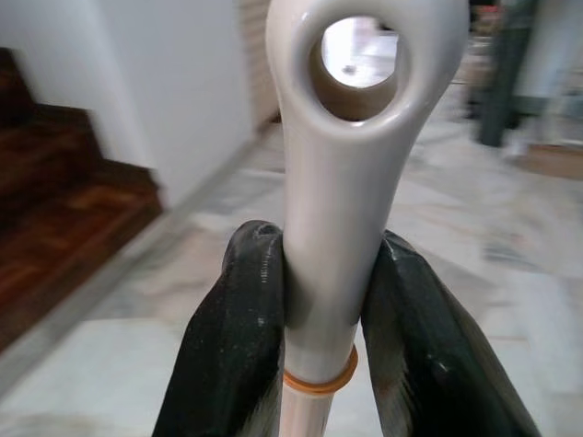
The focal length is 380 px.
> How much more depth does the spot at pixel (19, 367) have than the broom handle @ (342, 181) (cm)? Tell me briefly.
Close to 79.3cm.
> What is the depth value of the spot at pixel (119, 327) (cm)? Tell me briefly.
94.0cm or so.
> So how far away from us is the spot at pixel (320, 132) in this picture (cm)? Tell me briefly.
Maybe 6.0cm.
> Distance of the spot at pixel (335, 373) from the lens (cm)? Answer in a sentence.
I'd estimate 10.1cm.
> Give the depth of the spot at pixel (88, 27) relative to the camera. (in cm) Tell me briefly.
Looks like 86.2cm.
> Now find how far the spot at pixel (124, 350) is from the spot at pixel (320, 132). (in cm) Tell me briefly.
98.0cm
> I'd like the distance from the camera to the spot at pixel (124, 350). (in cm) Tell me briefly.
Somewhere near 89.3cm.
